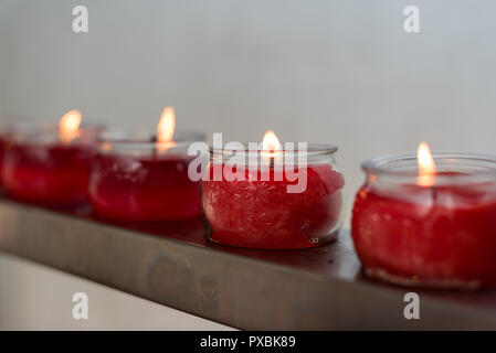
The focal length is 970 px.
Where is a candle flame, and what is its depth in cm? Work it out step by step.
Pixel: (425, 166)
Edges: (423, 142), (428, 185)
Apparent size = √((428 - 423)² + (185 - 142)²) = 43 px
True size ≈ 1.8 cm
Distance = focal length · true size / apparent size = 970 · 1.8 / 43 = 40.6 cm
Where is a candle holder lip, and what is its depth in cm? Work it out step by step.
Pixel: (308, 151)
Edges: (209, 150), (337, 149)
Apparent size = √((337 - 209)² + (150 - 149)²) = 128 px
True size ≈ 6.0 cm
Distance = focal length · true size / apparent size = 970 · 6.0 / 128 = 45.5 cm
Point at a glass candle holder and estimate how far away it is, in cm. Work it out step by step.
Pixel: (273, 200)
Edges: (202, 202), (341, 198)
Apparent size = √((341 - 202)² + (202 - 198)²) = 139 px
True size ≈ 6.3 cm
Distance = focal length · true size / apparent size = 970 · 6.3 / 139 = 44.0 cm
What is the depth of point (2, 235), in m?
0.573
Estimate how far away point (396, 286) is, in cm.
39.7
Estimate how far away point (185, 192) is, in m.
0.509
